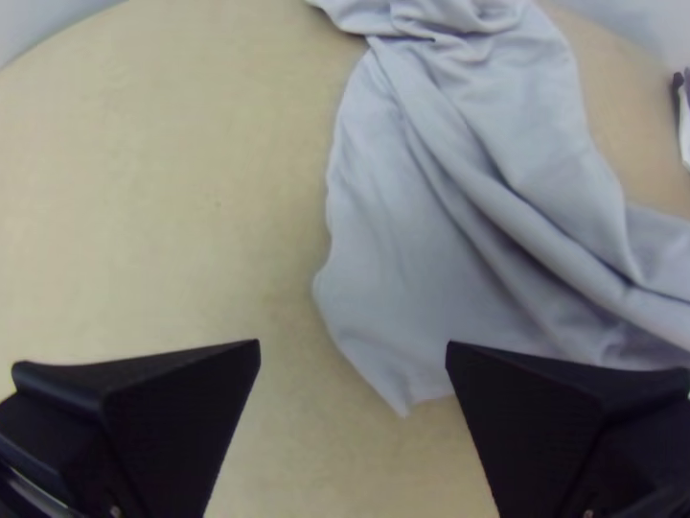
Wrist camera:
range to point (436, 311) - 16.8 centimetres
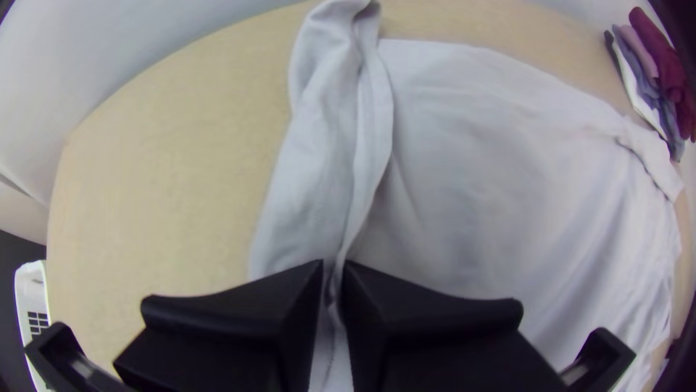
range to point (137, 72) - 24.0 centimetres
